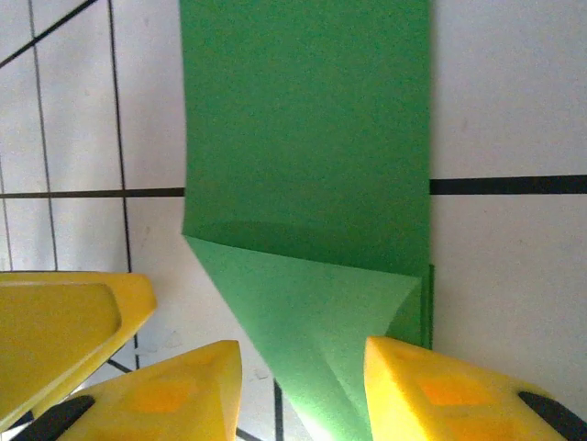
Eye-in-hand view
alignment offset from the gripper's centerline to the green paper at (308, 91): right 0.1 in, then up 2.3 in
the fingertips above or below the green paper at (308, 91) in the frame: below
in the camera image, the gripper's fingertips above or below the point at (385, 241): below
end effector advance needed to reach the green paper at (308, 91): 2.0 in
